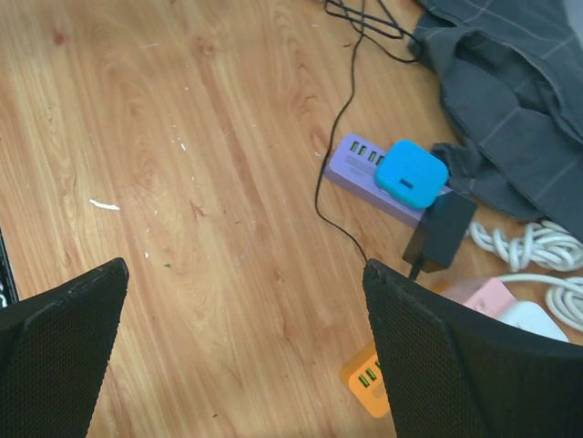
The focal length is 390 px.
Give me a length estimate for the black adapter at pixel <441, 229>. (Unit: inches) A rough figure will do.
3in
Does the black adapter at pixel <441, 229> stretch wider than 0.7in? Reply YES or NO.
YES
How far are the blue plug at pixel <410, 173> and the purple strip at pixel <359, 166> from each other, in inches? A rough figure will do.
2in
